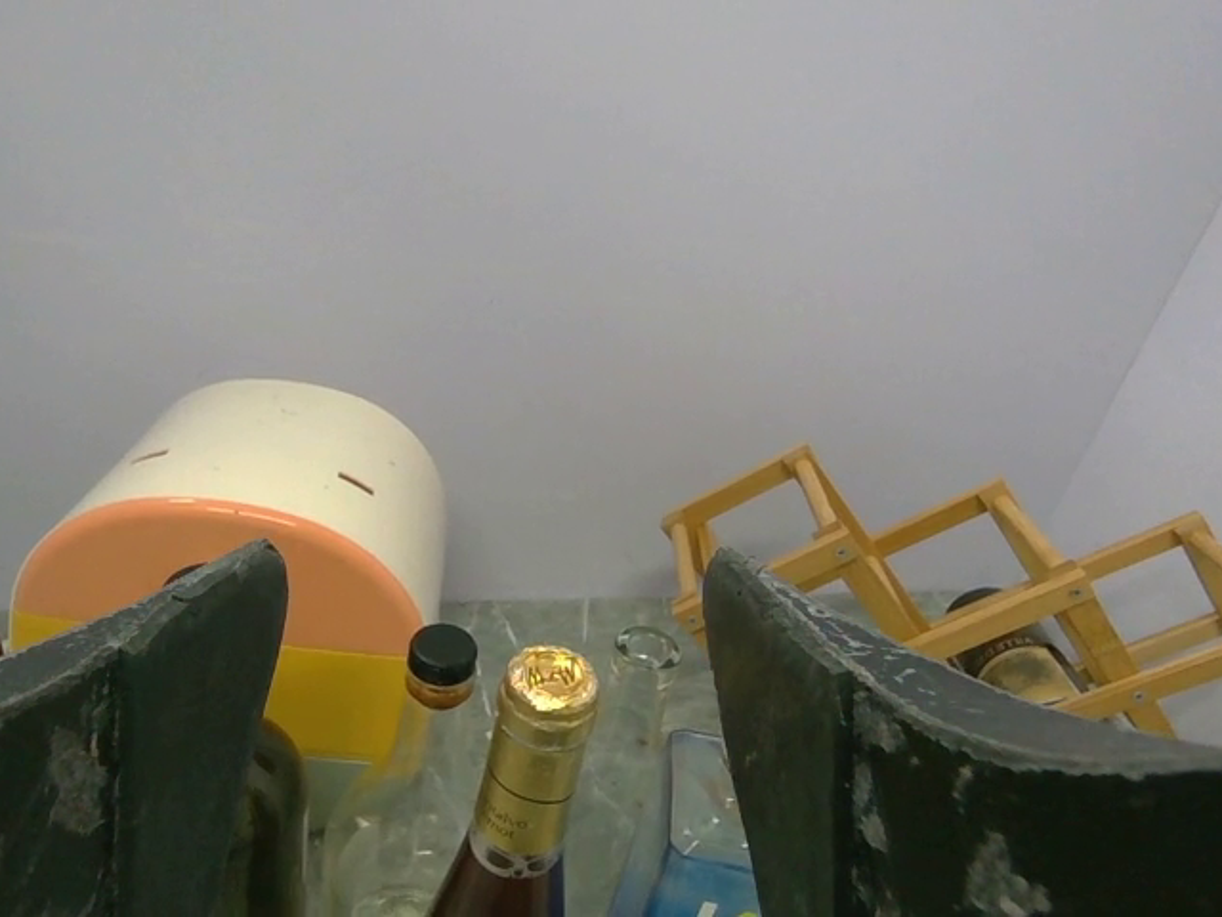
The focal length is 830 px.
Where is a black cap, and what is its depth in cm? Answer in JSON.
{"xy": [442, 660], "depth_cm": 33.6}
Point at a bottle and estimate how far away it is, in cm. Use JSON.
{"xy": [503, 879], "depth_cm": 25.9}
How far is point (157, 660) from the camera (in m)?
0.096
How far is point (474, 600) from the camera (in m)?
0.774
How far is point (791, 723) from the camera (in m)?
0.101
